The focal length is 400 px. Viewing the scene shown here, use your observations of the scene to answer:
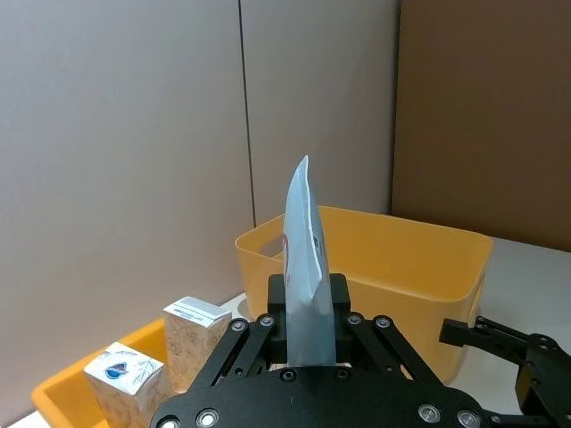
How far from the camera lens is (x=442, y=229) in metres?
0.543

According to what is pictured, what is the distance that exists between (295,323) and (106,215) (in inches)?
13.96

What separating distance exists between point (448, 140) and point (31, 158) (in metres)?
0.740

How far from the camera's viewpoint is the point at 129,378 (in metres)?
0.308

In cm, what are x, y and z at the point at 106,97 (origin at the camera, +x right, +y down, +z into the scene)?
(-18.7, -12.2, 41.2)

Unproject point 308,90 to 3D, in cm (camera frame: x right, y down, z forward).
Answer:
(3.9, -20.8, 65.9)

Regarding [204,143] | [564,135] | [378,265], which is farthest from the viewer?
[564,135]

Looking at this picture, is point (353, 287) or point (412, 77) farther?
point (412, 77)

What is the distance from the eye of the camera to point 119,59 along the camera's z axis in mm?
414

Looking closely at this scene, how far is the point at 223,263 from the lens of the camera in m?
0.591

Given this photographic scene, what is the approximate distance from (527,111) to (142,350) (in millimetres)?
739

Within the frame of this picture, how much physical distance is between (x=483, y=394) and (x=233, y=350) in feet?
1.268

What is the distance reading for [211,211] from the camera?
1.809 feet

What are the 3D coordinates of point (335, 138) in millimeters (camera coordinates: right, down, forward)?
(95, -144, 746)

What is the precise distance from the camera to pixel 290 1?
58.6 centimetres

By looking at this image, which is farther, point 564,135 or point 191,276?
point 564,135

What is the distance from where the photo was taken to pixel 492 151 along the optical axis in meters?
0.765

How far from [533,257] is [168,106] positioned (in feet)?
2.243

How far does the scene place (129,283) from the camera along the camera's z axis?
18.78 inches

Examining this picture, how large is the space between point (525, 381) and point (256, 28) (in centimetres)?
51.3

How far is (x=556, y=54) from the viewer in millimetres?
650

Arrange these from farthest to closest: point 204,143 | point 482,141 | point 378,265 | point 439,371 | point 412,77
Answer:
1. point 412,77
2. point 482,141
3. point 378,265
4. point 204,143
5. point 439,371

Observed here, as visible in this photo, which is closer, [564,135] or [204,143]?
[204,143]
